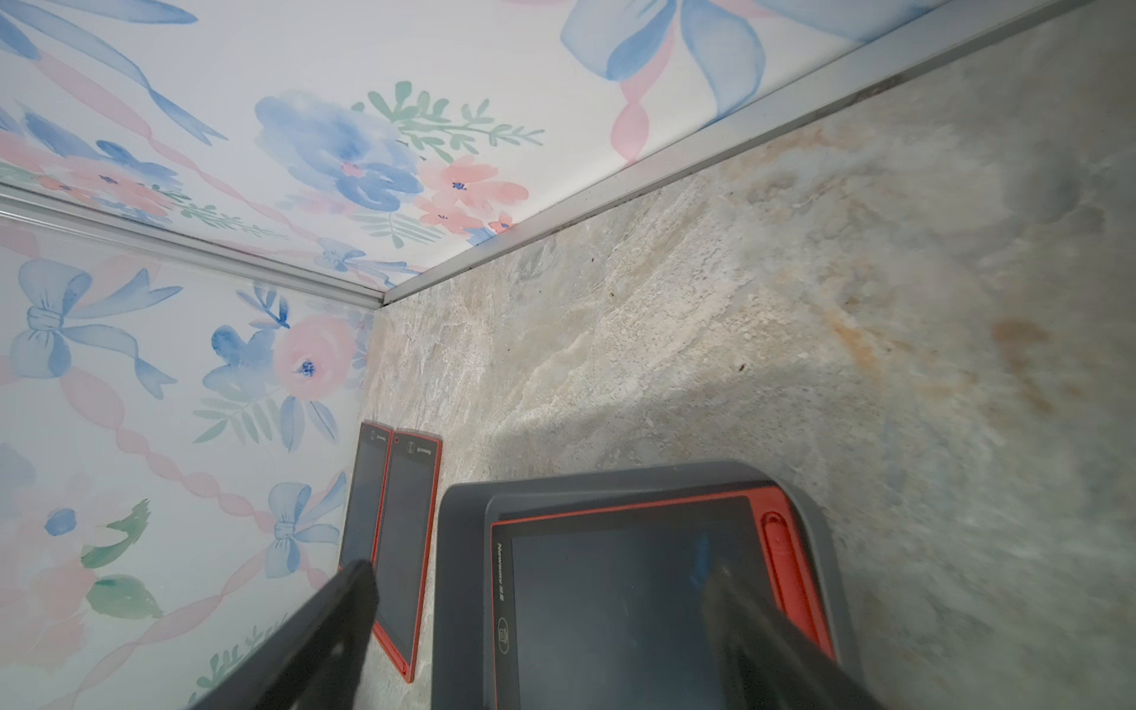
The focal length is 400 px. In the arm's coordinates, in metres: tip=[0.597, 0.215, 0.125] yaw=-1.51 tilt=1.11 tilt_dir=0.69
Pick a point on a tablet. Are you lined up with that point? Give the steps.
Tablet: at (400, 555)
Going straight down, the gripper lands at: (766, 551)
Error right in the image ≈ -0.423 m
Error up in the image ≈ -0.034 m
Image right, in the arm's axes = (cos(yaw), sin(yaw)) = (cos(-1.51), sin(-1.51)) = (0.061, -0.998)
Image up, in the arm's axes = (-sin(yaw), cos(yaw)) = (0.998, 0.061)
Move = error right * image right + error up * image up = -0.423 * (0.061, -0.998) + (-0.034) * (0.998, 0.061) = (-0.060, 0.420) m
Target = tip + move = (0.597, 0.215) + (-0.060, 0.420) = (0.537, 0.635) m
Distance to move = sqrt((-0.060)^2 + 0.420^2) = 0.424 m
Lined up (within 0.02 m)? 0.424 >= 0.02, so no
